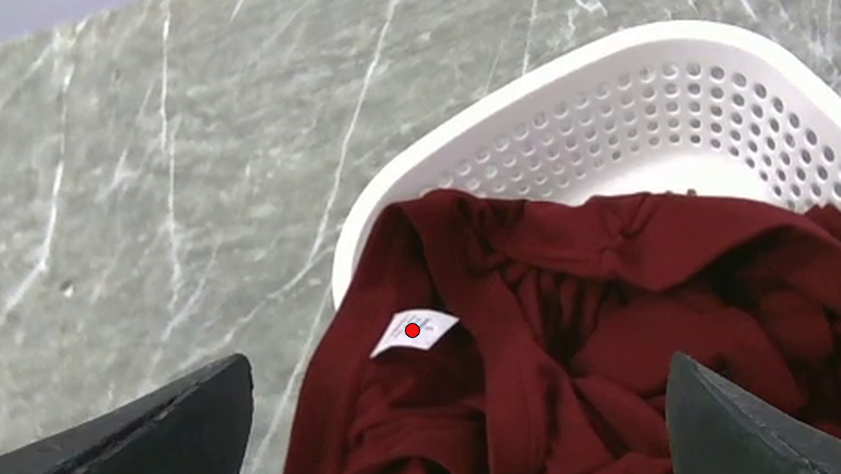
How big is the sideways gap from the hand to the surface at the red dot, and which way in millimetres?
left 25

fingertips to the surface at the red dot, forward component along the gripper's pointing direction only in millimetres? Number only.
104

